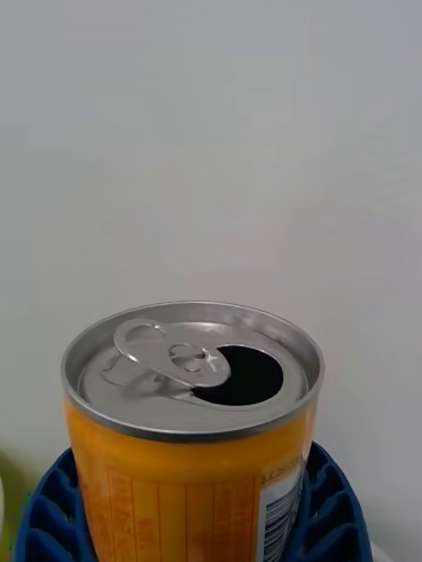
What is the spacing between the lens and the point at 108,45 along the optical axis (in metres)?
0.162

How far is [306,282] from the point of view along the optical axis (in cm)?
18.0

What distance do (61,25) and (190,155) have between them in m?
0.066

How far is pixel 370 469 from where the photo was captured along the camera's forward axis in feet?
0.679

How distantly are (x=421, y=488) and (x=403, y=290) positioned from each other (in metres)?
0.099

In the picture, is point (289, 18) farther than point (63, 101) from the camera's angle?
No

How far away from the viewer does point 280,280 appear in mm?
182

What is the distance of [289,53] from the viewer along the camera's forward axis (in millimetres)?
152

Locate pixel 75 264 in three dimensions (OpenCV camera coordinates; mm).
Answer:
(-62, -7, 202)

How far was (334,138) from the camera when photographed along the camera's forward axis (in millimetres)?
159

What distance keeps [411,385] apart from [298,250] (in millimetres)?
74

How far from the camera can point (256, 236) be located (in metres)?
0.177

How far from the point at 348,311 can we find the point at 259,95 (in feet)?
0.286

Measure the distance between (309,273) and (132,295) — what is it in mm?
78

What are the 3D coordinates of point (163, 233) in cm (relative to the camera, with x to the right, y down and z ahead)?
(-2.0, -1.9, 18.5)

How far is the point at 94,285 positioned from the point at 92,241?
0.021 metres

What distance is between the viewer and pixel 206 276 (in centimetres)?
18.8

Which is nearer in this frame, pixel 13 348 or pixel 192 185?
pixel 192 185

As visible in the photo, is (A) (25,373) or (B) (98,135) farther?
(A) (25,373)

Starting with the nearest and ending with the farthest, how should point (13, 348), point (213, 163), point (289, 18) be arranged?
point (289, 18) → point (213, 163) → point (13, 348)

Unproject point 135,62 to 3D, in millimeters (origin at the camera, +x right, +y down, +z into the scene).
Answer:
(-27, -78, 162)

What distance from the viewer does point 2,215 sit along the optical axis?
202 mm

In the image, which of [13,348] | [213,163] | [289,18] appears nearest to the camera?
[289,18]
